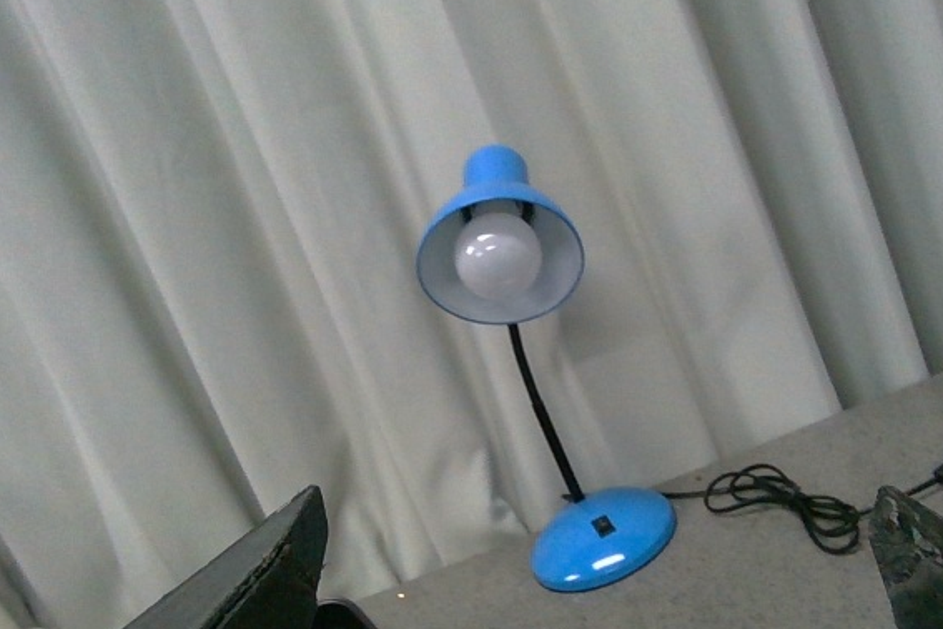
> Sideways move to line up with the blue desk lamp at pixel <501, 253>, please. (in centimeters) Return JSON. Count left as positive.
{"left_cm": 2.8}
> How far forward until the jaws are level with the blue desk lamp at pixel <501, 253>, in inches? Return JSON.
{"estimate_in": 13.3}
